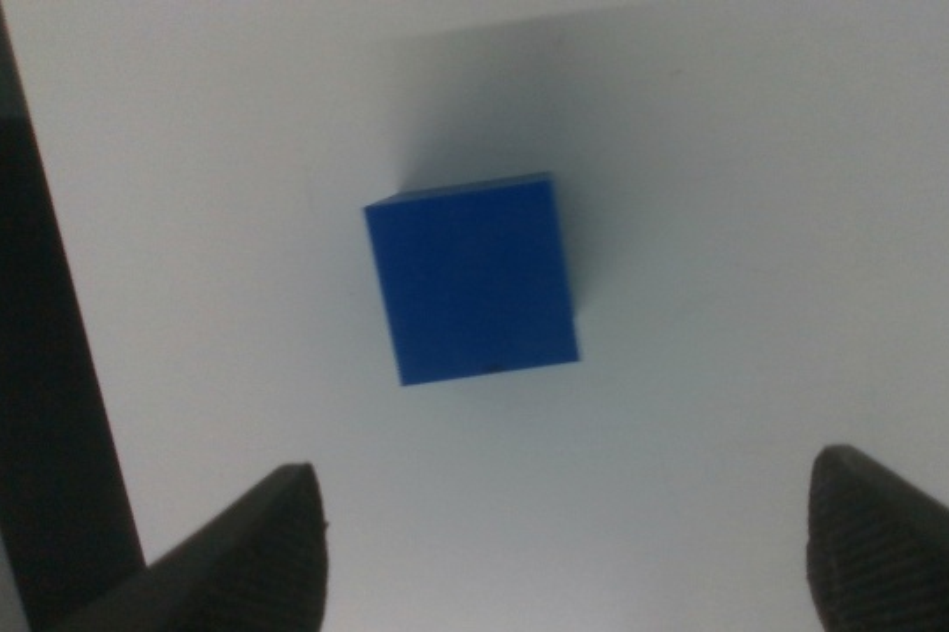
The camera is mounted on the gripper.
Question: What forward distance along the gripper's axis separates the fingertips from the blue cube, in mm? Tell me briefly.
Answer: That'd be 96mm.

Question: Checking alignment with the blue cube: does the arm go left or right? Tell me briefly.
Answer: Left for the blue cube.

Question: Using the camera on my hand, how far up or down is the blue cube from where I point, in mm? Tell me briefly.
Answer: Jog 17mm up.

